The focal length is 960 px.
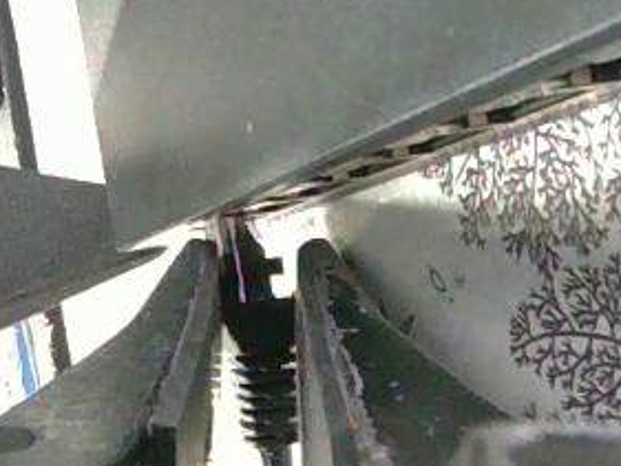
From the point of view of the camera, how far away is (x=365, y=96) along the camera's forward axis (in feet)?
0.292

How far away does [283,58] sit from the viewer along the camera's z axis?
101 mm

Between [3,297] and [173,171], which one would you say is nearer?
[173,171]

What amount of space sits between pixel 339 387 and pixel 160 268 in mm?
157

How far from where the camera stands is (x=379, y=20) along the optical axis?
85 millimetres

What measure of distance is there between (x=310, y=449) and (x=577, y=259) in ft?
0.119

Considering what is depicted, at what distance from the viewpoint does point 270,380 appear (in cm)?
14.3

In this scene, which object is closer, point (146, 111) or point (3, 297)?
point (146, 111)

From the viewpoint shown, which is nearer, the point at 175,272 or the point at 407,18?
the point at 407,18

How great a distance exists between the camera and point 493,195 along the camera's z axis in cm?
11.2

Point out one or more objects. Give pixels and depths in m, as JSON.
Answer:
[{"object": "plug", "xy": [255, 358], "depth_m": 0.143}]

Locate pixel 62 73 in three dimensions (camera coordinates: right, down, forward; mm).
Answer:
(-81, -52, 305)

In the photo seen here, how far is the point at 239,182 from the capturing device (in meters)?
0.117

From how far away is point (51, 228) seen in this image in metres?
0.180

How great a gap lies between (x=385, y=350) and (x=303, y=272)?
30 millimetres

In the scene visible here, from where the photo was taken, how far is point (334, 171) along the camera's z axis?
10.9cm

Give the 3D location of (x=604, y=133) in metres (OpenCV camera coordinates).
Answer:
(0.029, -0.010, 0.094)

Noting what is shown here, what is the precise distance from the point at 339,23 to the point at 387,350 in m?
0.033
